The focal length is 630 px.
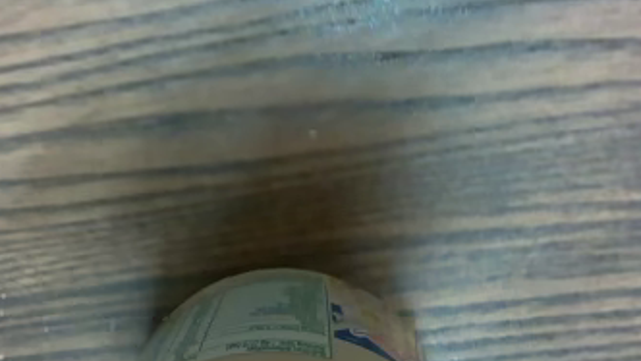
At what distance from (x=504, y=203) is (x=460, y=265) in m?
0.016

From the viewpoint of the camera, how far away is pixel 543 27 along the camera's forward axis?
5.19 inches

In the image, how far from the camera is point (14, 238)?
134 mm

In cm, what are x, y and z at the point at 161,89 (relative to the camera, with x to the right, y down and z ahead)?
(-3.3, -1.9, 13.1)

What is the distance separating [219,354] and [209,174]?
5.2cm

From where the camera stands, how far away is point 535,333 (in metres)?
0.140

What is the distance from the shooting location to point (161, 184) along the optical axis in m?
0.133

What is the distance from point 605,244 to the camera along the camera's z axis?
13.8cm

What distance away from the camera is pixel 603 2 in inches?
5.18

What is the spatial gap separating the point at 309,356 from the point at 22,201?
0.263ft

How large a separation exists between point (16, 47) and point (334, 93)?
6.7cm

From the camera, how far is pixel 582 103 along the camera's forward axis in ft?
0.440

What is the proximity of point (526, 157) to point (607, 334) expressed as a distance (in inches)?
1.76

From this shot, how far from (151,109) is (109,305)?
4.5 cm

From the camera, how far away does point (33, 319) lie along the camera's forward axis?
136 millimetres

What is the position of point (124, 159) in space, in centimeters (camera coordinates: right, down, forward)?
(-4.2, -0.4, 13.3)

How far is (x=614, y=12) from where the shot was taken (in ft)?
0.433

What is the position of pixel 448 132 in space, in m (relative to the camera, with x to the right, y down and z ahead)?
(0.027, -0.010, 0.134)
